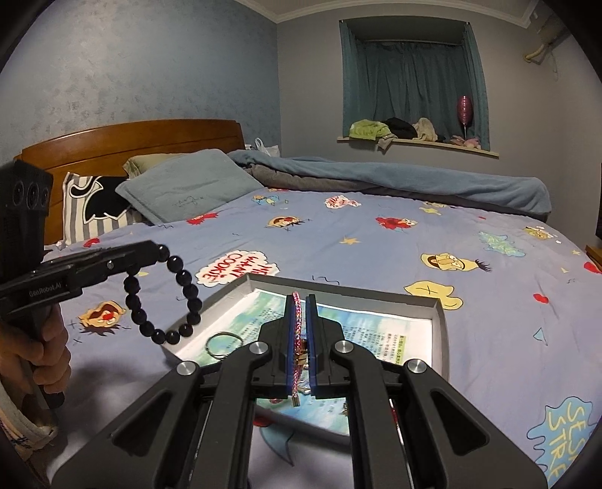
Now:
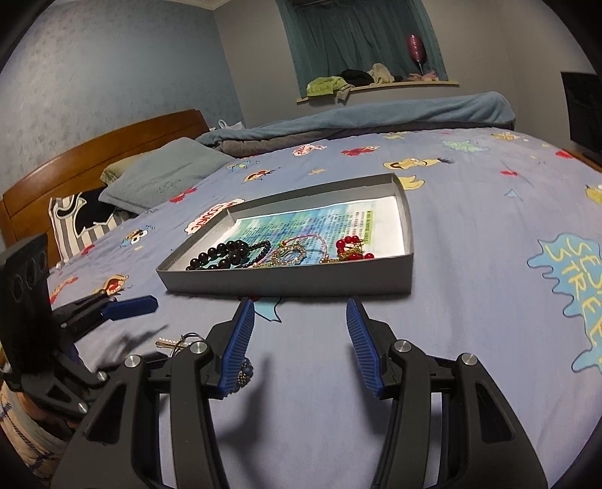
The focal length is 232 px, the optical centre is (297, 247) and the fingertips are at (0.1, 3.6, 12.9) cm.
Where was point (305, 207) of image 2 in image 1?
[335, 304]
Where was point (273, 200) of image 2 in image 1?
[302, 285]
